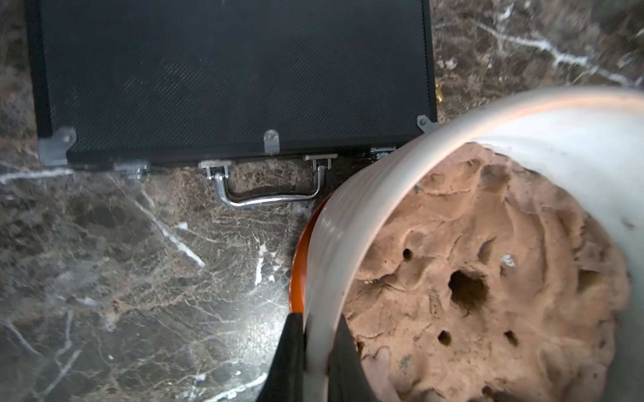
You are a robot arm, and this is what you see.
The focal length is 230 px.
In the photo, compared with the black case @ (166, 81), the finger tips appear lower.
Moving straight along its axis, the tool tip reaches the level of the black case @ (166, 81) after 114 mm.
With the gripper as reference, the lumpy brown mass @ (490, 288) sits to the right.
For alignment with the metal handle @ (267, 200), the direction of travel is left.
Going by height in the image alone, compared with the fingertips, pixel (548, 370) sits lower.
